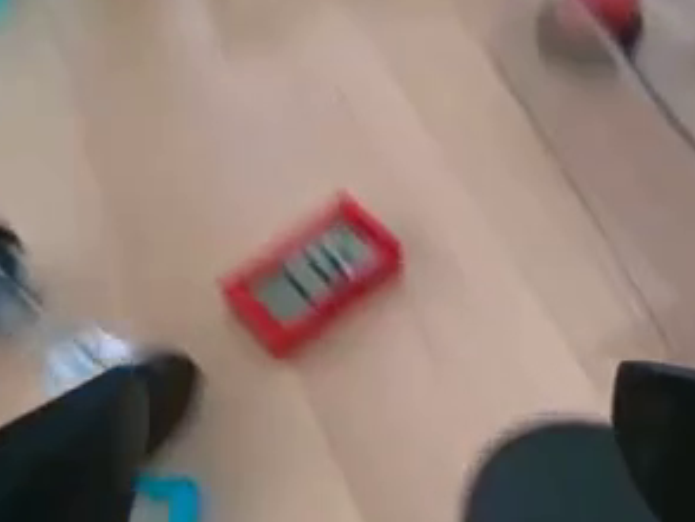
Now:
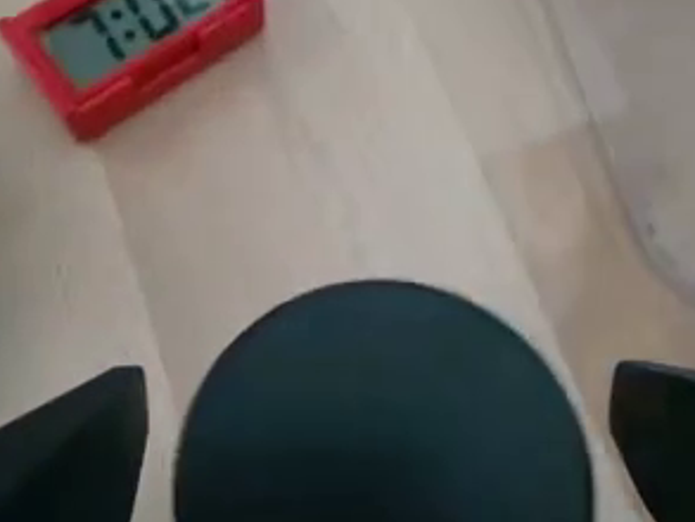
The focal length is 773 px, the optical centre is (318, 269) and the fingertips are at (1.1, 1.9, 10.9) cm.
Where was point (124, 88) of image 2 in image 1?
[314, 320]
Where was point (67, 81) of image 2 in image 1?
[273, 318]
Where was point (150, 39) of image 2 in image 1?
[326, 284]
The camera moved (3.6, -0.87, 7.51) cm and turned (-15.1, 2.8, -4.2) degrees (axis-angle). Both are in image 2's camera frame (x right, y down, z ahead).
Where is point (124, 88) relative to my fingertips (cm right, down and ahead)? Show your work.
In image 1: (314, 320)
Lens distortion: small
Without the rotation = (314, 320) rotated by (15.1, -2.8, 4.2) degrees = (279, 112)
Parallax in x = 279 − 124 = 155 px
Pixels from centre = 279 − 318 = -39 px
Depth = (focal length × move right − pixels from centre × move ahead) / parallax = (773 × 3.6 − (-39) × 7.51) / 155 = (2782.8 − (-292.89)) / 155 = 3075.69 / 155 = 19.8 cm
Right of the camera = (x − centre x) × depth / focal length = (124 − 318) × 19.8 / 773 = -5.0 cm
Down from the camera = (y − centre y) × depth / focal length = (88 − 269) × 19.8 / 773 = -4.6 cm
Offset = (right, down, depth) − fingertips = (-5.0, -4.6, 19.8) − (1.1, 1.9, 10.9) = (-6.1, -6.5, 8.9) cm
Between the fingers? no
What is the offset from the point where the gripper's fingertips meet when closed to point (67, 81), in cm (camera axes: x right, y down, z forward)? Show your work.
In image 1: (273, 318)
Lens distortion: small
Without the rotation = (273, 318) rotated by (15.1, -2.8, 4.2) degrees = (238, 107)
Parallax in x = 238 − 67 = 171 px
Pixels from centre = 238 − 318 = -80 px
Depth = (focal length × move right − pixels from centre × move ahead) / parallax = (773 × 3.6 − (-80) × 7.51) / 171 = (2782.8 − (-600.8)) / 171 = 3383.6 / 171 = 19.8 cm
Right of the camera = (x − centre x) × depth / focal length = (67 − 318) × 19.8 / 773 = -6.4 cm
Down from the camera = (y − centre y) × depth / focal length = (81 − 269) × 19.8 / 773 = -4.8 cm
Offset = (right, down, depth) − fingertips = (-6.4, -4.8, 19.8) − (1.1, 1.9, 10.9) = (-7.5, -6.7, 8.9) cm
Between the fingers? no
